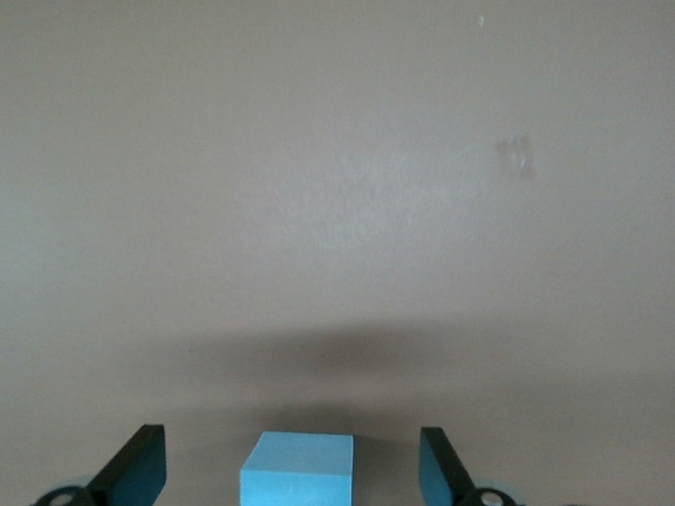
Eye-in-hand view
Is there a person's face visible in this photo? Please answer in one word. No
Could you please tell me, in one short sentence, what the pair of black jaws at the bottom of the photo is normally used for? They are normally used for gripping and holding objects.
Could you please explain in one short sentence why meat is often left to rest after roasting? Resting lets the juices settle back through the meat, so it stays moist when cut.
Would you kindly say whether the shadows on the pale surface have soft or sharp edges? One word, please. Soft
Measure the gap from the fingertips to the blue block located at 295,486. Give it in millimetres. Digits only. 81
